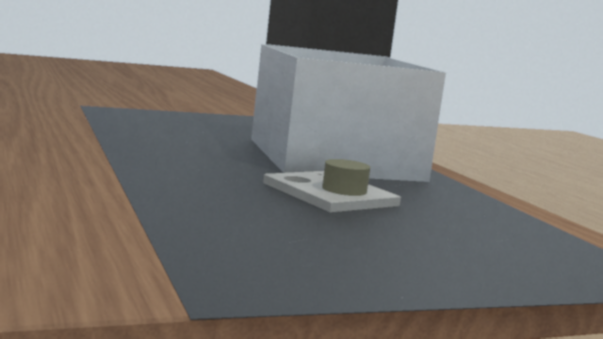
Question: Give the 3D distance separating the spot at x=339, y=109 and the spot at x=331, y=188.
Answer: 120 mm

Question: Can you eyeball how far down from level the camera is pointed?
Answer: 12 deg

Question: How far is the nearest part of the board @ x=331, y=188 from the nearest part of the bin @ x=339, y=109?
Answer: 13 mm

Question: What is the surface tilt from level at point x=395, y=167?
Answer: 90 deg

